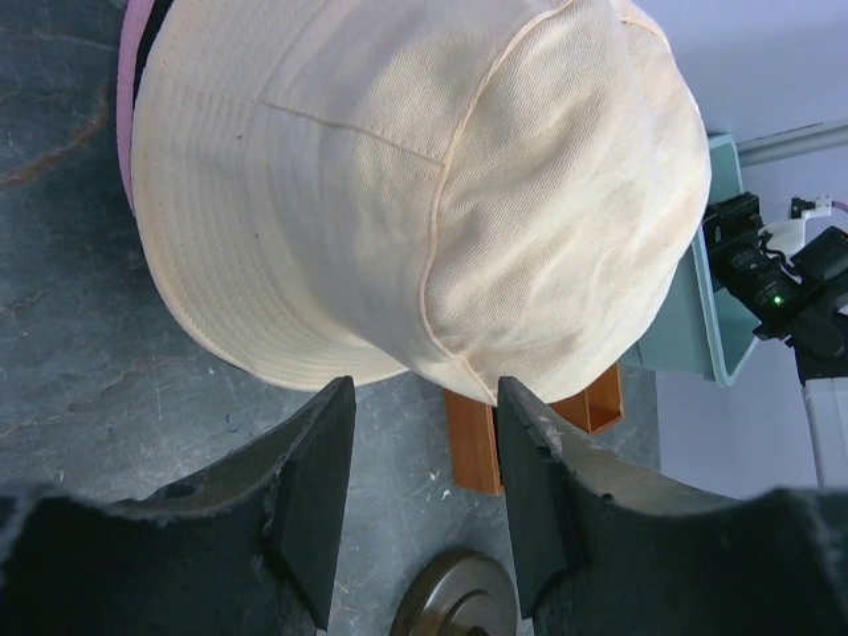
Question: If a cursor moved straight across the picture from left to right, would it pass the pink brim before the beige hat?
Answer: Yes.

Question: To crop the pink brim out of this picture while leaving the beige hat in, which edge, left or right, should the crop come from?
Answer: Left.

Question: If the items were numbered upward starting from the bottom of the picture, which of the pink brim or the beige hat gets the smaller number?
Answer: The beige hat.

